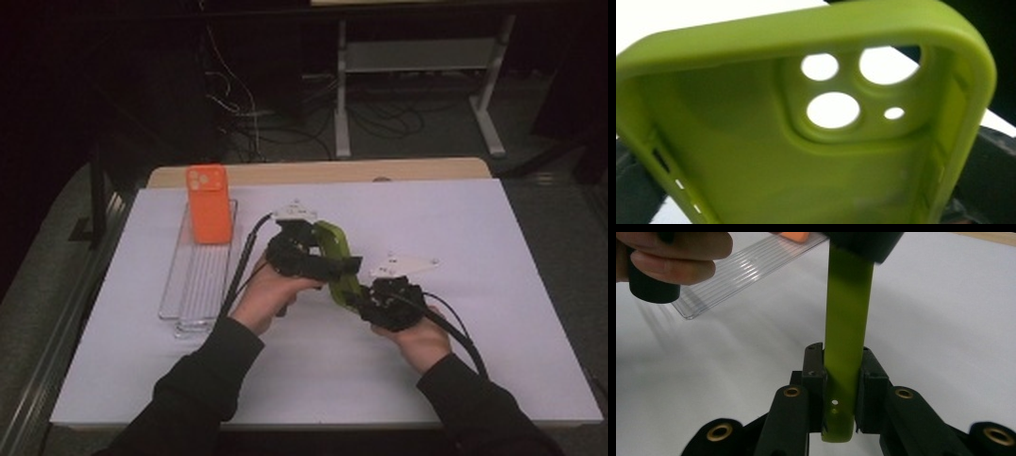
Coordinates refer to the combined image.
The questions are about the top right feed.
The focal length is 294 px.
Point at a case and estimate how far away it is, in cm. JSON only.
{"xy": [802, 175], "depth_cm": 8.3}
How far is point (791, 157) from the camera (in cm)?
7.8
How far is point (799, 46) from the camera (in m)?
0.048
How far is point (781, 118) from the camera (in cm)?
7.0
